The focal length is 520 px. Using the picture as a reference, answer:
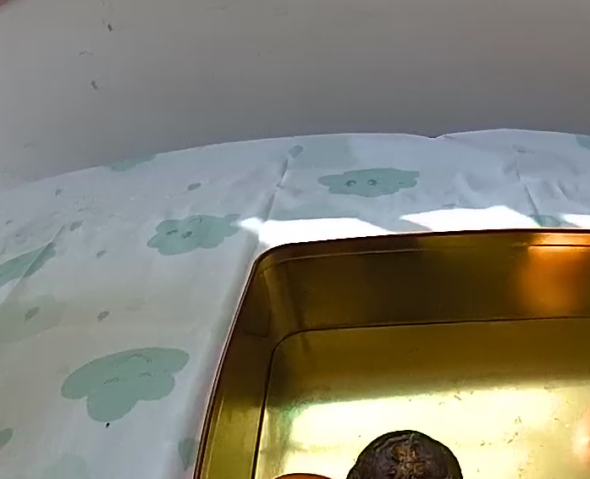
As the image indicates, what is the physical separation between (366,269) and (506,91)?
38.1 centimetres

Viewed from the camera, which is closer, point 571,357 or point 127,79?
point 571,357

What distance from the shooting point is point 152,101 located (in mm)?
583

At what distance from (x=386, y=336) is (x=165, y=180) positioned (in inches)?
10.26

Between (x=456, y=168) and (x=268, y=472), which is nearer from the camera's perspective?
(x=268, y=472)

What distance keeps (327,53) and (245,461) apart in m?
0.45

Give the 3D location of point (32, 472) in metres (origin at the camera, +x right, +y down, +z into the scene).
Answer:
(-0.123, 0.093, 0.196)

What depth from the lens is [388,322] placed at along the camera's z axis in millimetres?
229

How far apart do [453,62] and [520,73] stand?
70 millimetres

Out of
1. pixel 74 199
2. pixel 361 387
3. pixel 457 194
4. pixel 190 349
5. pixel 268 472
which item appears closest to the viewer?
pixel 268 472

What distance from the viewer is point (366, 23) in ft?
1.64

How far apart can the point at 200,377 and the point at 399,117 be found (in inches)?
15.64

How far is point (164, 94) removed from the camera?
57.6cm

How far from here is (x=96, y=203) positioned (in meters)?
0.41

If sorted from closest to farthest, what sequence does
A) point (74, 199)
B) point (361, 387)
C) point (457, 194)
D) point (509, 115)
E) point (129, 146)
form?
point (361, 387) → point (457, 194) → point (74, 199) → point (509, 115) → point (129, 146)

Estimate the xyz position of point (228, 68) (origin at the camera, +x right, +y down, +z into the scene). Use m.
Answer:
(-0.078, -0.190, 0.550)

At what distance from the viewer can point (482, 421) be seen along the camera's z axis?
178 millimetres

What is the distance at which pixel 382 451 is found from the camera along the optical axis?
14.8cm

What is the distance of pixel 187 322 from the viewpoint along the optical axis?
0.26m

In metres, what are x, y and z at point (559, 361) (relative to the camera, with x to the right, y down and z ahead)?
(0.111, 0.049, 0.195)

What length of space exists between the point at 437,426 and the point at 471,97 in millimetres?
420

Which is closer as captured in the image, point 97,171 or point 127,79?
point 97,171

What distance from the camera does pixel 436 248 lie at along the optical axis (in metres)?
0.21
